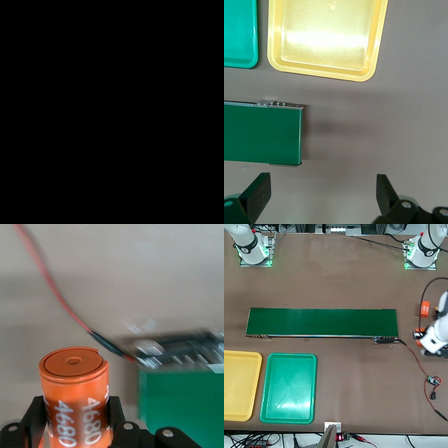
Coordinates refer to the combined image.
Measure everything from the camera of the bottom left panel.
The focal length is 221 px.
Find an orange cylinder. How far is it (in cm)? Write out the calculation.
Location: (75, 405)
Opposite edges: (45, 404), (107, 401)
Size in the image = √((107 − 45)² + (404 − 401)²) = 62 px
Real size ≈ 3.9 cm
Depth = focal length × real size / size in the image = 221 × 3.9 / 62 = 13.9 cm
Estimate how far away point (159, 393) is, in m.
0.260
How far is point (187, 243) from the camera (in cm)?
27.2
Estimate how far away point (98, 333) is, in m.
0.308
